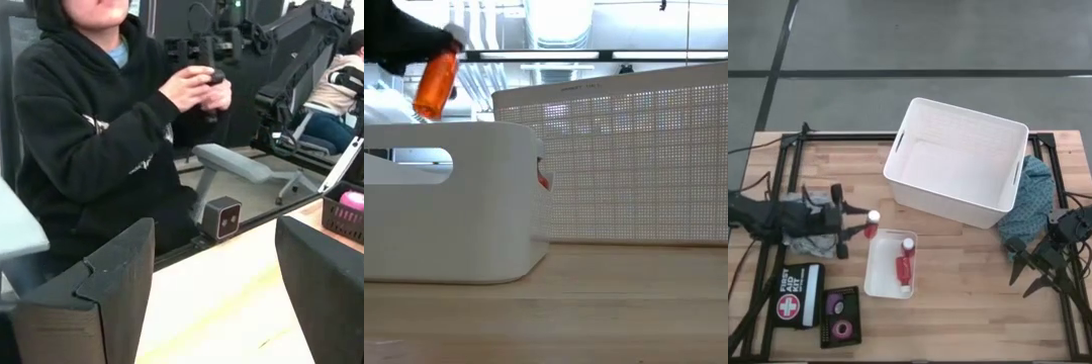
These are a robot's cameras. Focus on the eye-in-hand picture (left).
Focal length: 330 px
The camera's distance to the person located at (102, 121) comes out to 60.6 cm.
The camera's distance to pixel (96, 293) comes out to 6.1 cm.
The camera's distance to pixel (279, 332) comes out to 33.4 cm.
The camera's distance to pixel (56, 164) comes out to 55.1 cm.
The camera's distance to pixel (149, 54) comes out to 65.6 cm.
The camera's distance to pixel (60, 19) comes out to 58.2 cm.
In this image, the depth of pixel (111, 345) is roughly 6.6 cm.
